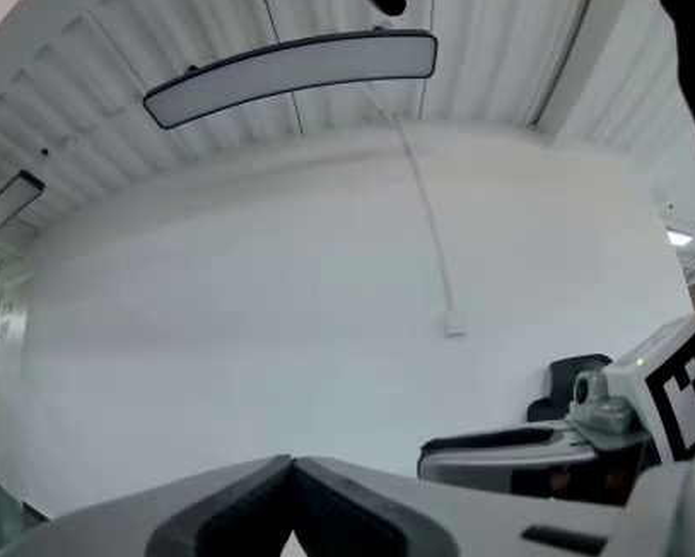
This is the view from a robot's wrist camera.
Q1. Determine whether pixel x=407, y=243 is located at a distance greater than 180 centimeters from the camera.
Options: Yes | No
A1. No

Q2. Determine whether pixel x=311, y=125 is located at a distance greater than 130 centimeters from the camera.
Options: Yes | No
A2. Yes

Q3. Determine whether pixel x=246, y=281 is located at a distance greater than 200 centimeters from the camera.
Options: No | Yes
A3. No

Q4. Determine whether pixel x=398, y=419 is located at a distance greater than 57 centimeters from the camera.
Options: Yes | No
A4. Yes

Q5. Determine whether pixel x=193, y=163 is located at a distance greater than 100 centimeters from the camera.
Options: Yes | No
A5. Yes

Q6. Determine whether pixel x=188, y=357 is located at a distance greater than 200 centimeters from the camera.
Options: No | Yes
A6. No

